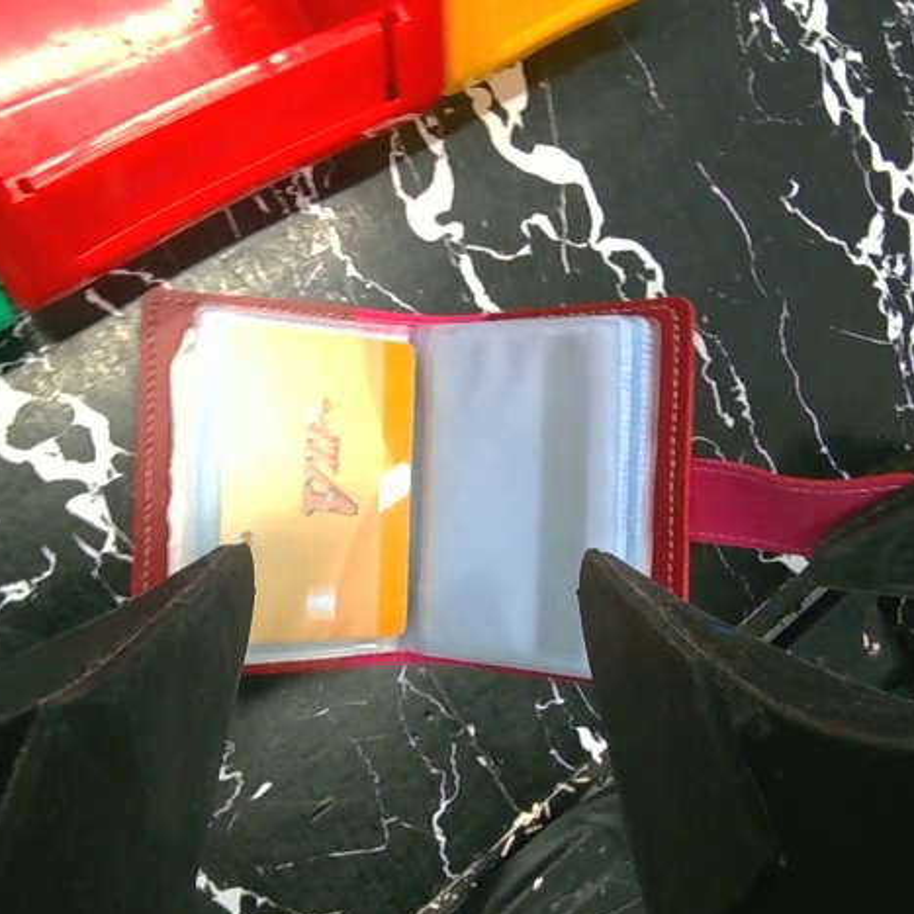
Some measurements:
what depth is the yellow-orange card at Roughly 20.8 centimetres.
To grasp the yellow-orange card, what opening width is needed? Roughly 5.3 centimetres.
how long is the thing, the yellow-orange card Roughly 8.5 centimetres.
